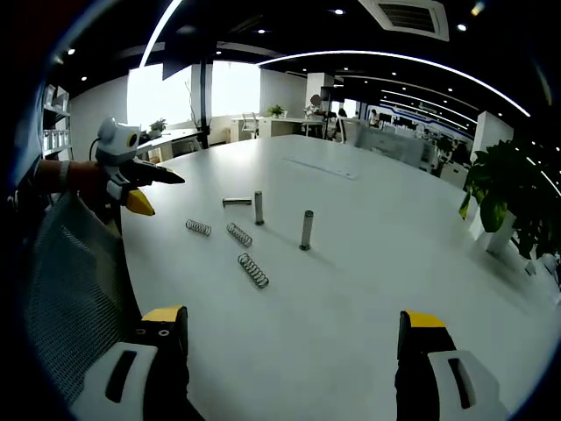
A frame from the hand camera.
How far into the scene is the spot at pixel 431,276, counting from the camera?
214 millimeters

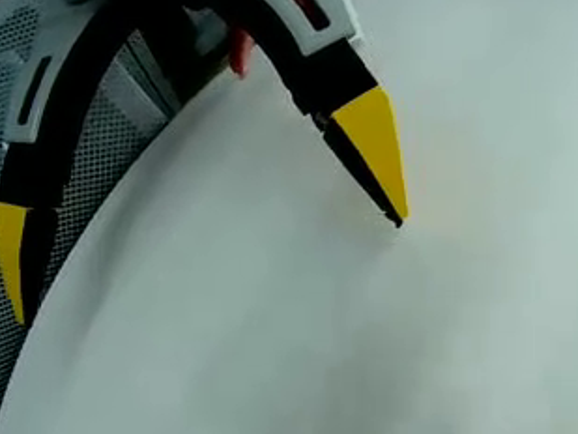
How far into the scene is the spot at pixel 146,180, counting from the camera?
226 millimeters

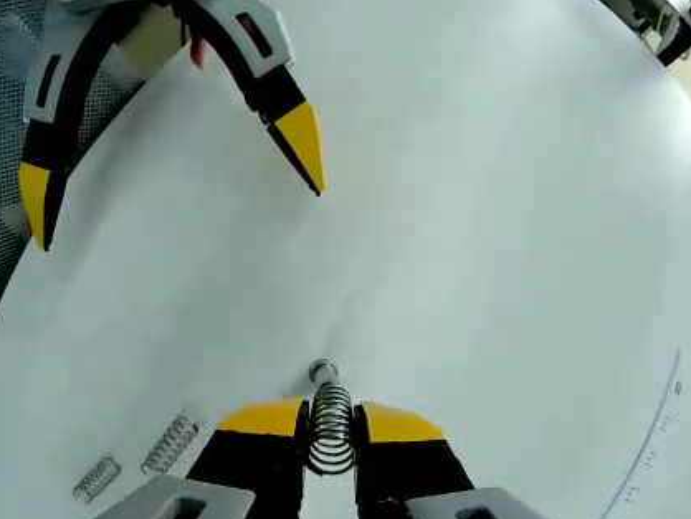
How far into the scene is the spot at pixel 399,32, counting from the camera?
257 millimeters

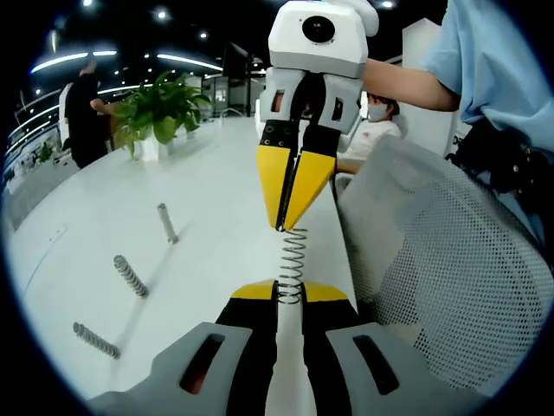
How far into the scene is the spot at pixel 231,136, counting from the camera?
819 millimeters

